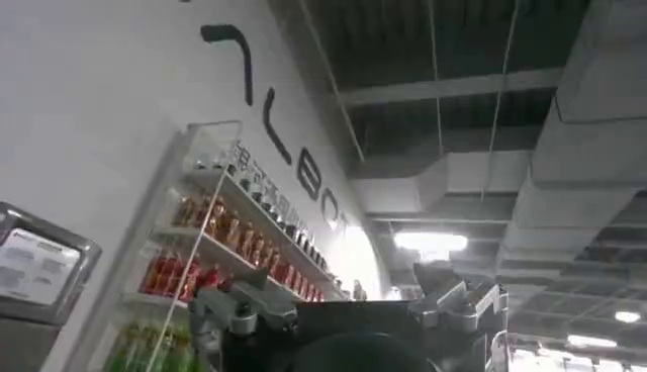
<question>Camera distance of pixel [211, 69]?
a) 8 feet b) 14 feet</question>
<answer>a</answer>
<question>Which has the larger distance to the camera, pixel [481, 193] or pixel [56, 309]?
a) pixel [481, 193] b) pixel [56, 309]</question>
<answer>a</answer>
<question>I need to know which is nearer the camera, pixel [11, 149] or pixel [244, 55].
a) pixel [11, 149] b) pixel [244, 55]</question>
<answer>a</answer>
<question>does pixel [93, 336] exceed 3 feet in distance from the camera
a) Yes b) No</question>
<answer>a</answer>
